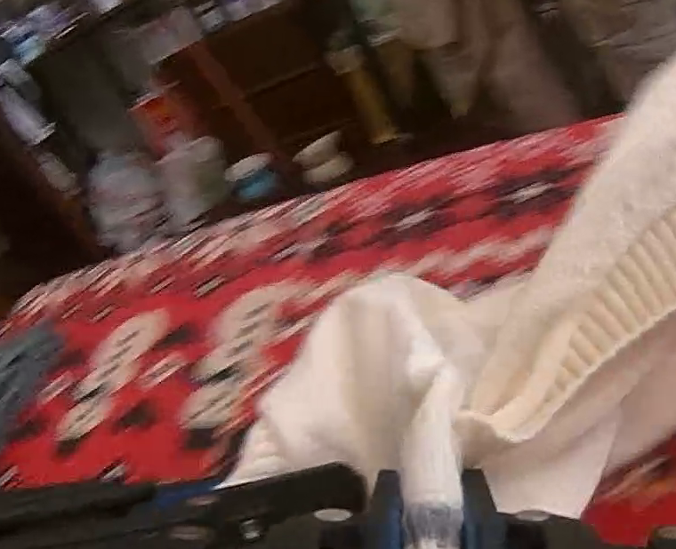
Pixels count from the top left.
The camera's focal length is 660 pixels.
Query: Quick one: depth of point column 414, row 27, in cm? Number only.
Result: 102.1
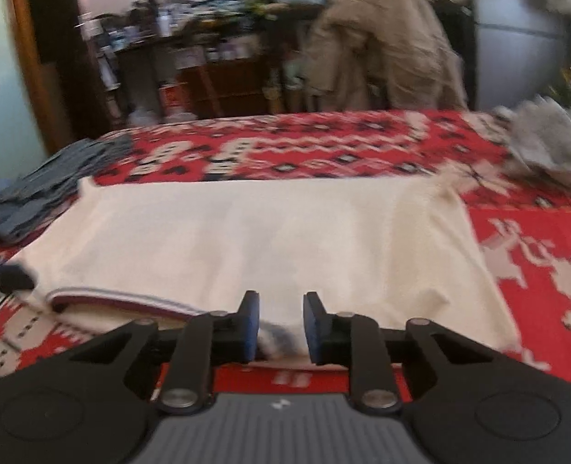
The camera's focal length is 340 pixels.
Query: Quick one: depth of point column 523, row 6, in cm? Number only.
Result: 98.8
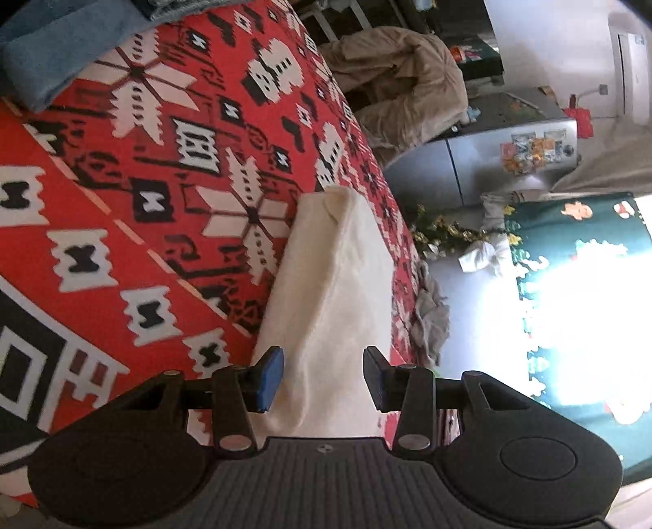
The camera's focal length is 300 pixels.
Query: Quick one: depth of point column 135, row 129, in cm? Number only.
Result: 12.2
